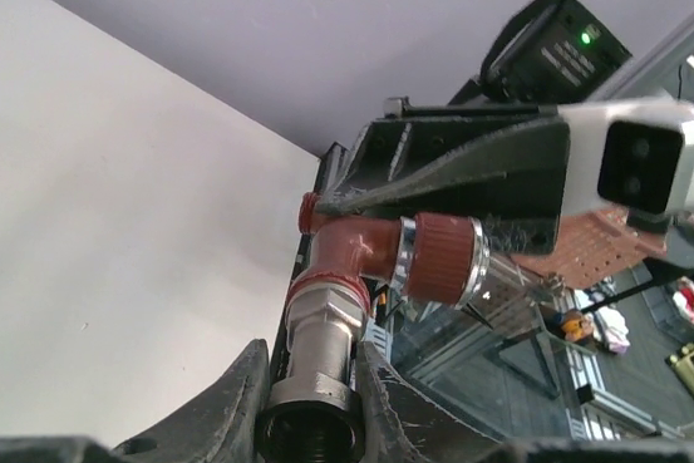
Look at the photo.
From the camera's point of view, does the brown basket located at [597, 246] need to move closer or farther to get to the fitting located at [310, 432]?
closer
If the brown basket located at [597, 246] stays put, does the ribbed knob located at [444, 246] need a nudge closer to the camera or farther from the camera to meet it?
farther
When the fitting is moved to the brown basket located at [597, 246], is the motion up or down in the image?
up
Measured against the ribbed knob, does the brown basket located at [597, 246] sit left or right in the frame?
right
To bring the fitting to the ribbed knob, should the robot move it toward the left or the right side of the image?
right
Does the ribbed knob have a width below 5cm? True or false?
true
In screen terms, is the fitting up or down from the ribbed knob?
down
